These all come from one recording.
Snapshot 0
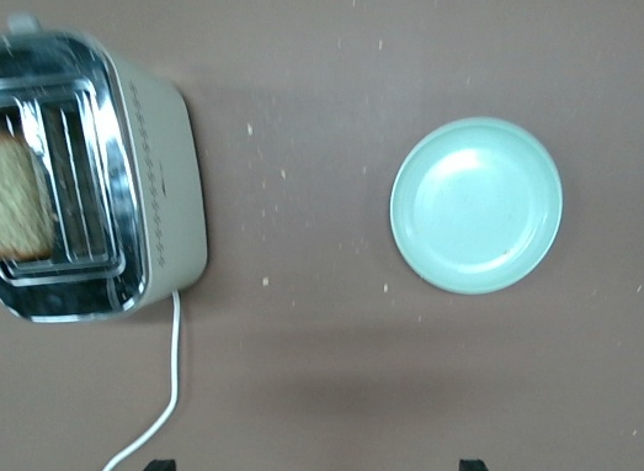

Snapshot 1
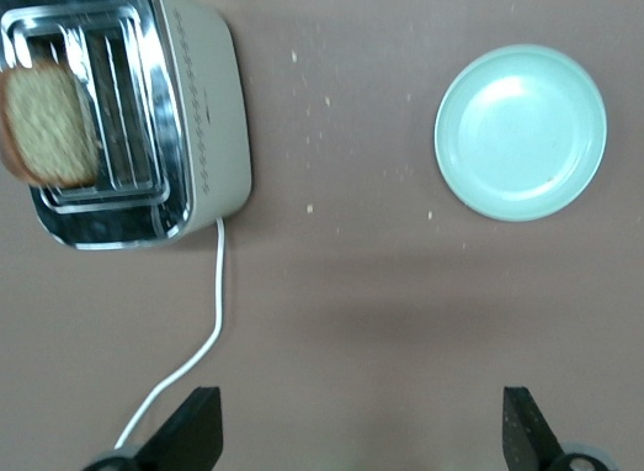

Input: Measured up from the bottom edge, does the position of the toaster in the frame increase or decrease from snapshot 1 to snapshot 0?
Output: Decrease
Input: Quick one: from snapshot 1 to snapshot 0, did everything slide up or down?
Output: Down
